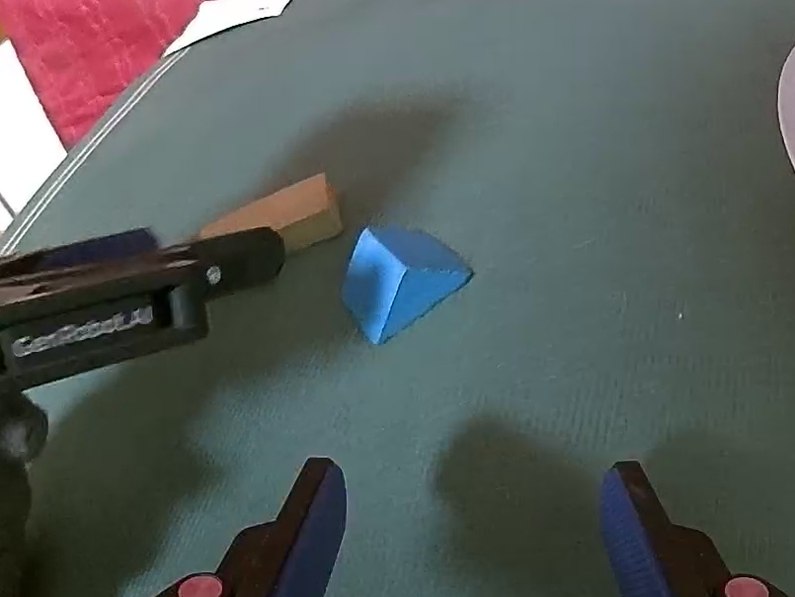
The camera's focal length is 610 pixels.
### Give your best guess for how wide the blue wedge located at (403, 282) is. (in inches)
1.5

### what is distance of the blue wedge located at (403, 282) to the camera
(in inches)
7.2

